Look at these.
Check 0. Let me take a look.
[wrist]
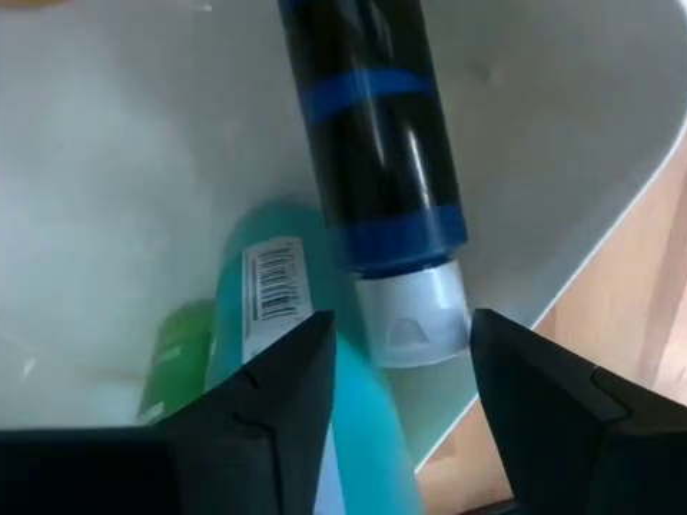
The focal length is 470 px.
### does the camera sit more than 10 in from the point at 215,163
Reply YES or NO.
NO.

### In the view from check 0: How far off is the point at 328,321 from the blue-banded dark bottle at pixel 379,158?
Around 1.4 in.

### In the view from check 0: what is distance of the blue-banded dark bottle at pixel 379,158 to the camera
Around 3.9 in.

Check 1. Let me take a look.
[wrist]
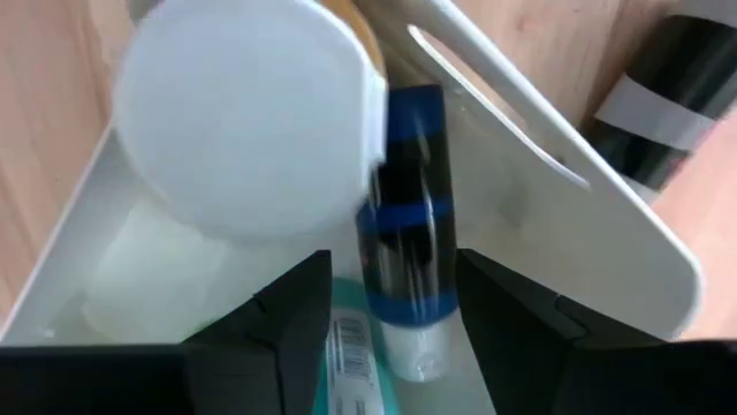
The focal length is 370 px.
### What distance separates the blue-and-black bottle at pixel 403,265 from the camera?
Around 4.6 in.

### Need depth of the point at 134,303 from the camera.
Around 6.5 in.

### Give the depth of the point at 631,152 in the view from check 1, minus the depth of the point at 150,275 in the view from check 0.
-1.7 in.

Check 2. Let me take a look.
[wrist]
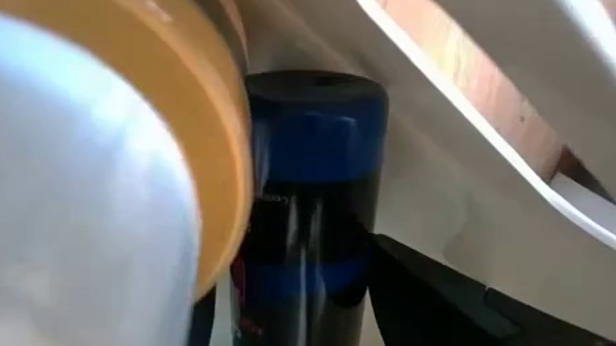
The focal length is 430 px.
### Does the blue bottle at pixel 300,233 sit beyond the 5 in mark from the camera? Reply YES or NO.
NO.

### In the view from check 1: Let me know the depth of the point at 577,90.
Around 5.7 in.

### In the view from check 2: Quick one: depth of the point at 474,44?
Around 4.2 in.

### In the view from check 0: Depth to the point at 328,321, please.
Around 3.9 in.

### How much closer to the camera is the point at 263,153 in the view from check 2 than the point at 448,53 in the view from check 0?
2.4 in.

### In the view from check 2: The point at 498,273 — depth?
Around 5.5 in.

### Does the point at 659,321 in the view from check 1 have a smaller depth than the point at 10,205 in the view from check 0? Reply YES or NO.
YES.

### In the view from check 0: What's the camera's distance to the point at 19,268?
Around 6.4 in.

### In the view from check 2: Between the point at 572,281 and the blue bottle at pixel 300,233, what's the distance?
Around 4.2 in.

